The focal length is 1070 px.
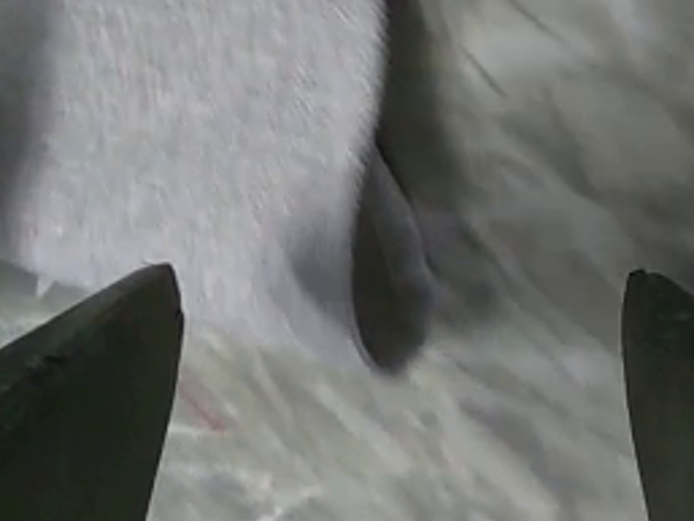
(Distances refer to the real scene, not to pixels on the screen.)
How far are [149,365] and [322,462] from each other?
105 mm

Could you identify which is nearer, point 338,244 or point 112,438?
point 112,438

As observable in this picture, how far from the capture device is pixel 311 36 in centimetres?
16.1

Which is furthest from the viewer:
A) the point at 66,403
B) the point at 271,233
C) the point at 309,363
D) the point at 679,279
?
the point at 309,363

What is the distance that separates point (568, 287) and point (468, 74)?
0.037 meters

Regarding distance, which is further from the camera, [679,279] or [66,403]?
[679,279]

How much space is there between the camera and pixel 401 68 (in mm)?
158

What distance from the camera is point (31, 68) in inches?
8.50

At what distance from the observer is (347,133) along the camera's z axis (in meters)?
0.157

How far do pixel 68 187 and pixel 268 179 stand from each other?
0.063 meters

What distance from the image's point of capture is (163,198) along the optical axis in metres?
0.197

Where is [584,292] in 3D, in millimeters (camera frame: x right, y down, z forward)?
(36, 5, 161)

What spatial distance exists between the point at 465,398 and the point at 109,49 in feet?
0.301

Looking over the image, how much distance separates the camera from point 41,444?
10.3 cm

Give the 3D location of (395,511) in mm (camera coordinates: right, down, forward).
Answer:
(11, 53, 230)

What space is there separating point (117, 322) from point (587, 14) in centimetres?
6.9

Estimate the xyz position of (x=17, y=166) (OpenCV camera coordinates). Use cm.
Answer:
(-7.0, -2.0, 23.0)

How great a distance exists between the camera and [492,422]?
193mm

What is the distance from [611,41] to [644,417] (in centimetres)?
4.8

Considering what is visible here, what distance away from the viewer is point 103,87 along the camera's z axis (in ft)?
0.678

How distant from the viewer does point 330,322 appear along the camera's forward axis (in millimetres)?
170

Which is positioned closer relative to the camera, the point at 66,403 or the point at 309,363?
the point at 66,403

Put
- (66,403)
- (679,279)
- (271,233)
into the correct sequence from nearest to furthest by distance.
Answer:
(66,403), (679,279), (271,233)
